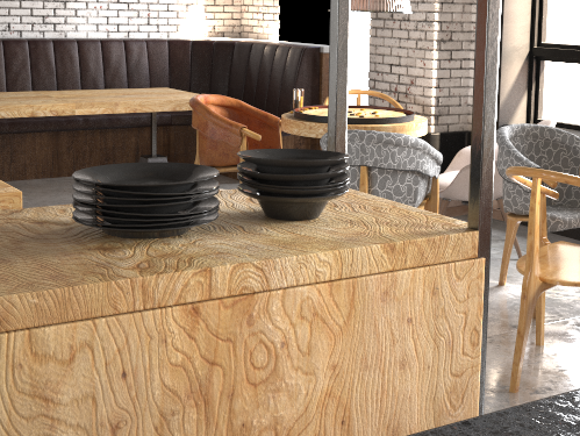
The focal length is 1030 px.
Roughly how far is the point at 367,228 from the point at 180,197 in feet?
1.43

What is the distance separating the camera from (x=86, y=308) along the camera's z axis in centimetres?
181

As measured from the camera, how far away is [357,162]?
5.09m

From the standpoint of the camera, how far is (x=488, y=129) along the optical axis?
222 centimetres

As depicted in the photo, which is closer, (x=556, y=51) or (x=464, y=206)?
(x=464, y=206)

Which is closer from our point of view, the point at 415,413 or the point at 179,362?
the point at 179,362

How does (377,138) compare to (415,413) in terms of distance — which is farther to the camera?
(377,138)

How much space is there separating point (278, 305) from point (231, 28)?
8.76 metres

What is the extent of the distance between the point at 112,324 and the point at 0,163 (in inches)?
278

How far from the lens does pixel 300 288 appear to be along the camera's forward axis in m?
2.03

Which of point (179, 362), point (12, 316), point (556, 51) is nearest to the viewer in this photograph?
point (12, 316)

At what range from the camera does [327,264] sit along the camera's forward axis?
206 centimetres

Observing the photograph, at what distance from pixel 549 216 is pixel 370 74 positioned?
3.35 metres

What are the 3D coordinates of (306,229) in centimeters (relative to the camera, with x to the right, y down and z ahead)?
(4, 2, 225)

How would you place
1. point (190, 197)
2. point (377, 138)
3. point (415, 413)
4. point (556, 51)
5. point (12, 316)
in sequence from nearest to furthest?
point (12, 316)
point (190, 197)
point (415, 413)
point (377, 138)
point (556, 51)

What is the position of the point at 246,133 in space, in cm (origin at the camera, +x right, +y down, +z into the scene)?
(-26, -53, 637)

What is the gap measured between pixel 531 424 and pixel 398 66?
680cm

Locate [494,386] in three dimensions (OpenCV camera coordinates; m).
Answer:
(0.83, 0.68, 4.22)

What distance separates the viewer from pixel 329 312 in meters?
2.08

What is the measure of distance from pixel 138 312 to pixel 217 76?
7.91 m

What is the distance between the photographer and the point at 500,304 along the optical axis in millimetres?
5349

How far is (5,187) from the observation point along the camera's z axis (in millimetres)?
4218

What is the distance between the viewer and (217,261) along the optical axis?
6.48 feet
